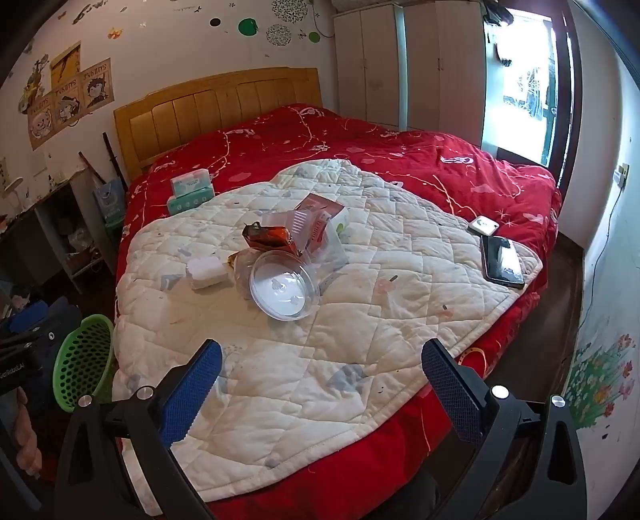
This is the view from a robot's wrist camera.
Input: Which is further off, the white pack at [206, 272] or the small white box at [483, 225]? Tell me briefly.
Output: The small white box is farther.
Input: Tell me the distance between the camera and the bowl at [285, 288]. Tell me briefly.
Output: Close to 12.4 inches.
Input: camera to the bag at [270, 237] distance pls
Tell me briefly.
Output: The bag at [270, 237] sits about 12.1 inches away.
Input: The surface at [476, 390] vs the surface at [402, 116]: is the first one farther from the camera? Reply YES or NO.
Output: NO
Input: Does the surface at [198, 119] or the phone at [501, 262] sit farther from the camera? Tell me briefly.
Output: The surface at [198, 119], I'd say.
